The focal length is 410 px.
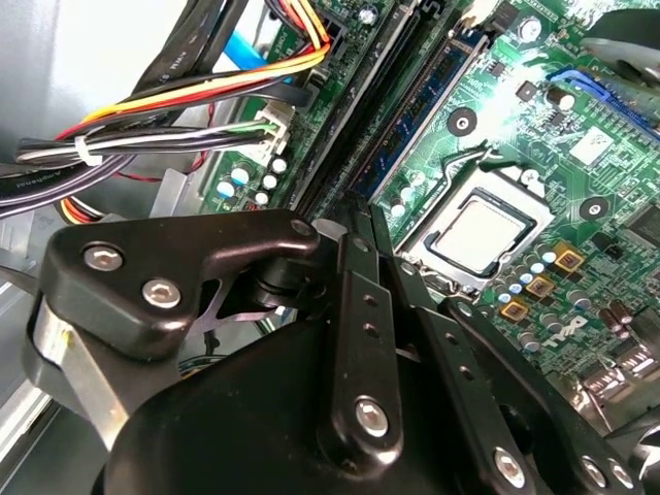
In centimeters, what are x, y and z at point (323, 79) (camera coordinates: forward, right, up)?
(15.3, -0.2, 6.2)

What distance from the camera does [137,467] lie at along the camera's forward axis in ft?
0.166

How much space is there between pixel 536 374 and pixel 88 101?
212mm

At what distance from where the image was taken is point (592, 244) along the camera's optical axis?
192 mm

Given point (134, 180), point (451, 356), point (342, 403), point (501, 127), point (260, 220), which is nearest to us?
point (342, 403)

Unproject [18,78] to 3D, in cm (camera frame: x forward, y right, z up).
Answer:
(18.7, -14.4, 7.6)

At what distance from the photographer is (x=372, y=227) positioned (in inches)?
5.88

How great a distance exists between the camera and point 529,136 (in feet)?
0.548

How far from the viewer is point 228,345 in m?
0.260

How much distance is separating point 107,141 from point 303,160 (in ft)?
0.241

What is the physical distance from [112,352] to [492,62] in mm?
156

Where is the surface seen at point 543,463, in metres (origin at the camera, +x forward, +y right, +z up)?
(0.086, 0.046, -0.047)

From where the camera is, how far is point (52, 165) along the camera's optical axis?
0.410 ft

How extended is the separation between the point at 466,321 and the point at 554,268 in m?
0.111

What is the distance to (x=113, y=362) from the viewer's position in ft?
0.226

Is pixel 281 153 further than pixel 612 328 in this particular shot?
No

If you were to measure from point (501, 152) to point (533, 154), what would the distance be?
0.044 feet

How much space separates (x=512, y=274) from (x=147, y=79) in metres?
0.175

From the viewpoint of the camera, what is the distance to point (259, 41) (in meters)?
0.161

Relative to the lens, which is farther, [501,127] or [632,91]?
[501,127]

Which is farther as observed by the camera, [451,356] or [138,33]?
[138,33]

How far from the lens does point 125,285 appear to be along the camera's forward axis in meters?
0.071

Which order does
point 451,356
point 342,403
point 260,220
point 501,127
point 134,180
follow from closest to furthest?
point 342,403 → point 451,356 → point 260,220 → point 501,127 → point 134,180
